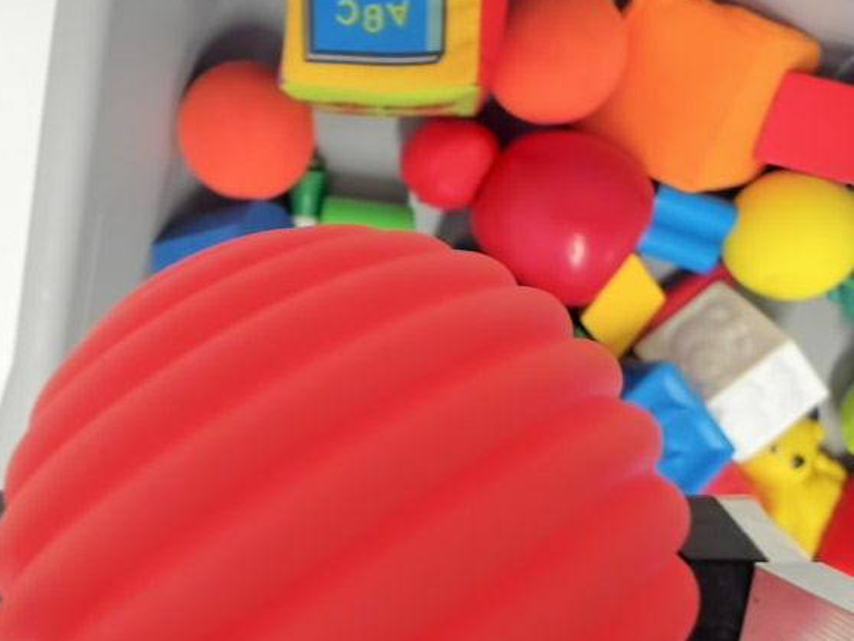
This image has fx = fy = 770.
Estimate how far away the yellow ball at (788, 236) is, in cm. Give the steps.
Physical size ≈ 6.0 cm
Edges: (788, 171), (788, 299)
Apparent size = 299 − 171 = 128 px
Distance from the camera = focal length × physical size / apparent size = 770 × 6.0 / 128 = 36.1 cm
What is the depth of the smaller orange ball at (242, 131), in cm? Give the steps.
Physical size ≈ 6.0 cm
Edges: (192, 85), (296, 180)
Apparent size = √((296 − 192)² + (180 − 85)²) = 141 px
Distance from the camera = focal length × physical size / apparent size = 770 × 6.0 / 141 = 32.8 cm
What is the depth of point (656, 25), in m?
0.336
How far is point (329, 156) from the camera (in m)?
0.390
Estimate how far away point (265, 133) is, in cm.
32.8
